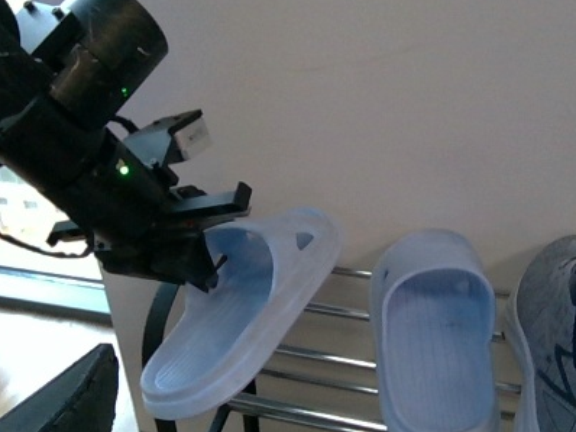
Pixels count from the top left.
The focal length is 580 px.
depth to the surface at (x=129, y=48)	30.9 centimetres
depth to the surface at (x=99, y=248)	36.8 centimetres
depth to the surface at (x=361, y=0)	47.3 centimetres
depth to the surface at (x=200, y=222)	36.4 centimetres
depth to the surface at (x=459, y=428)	37.6 centimetres
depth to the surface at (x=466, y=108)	49.6 centimetres
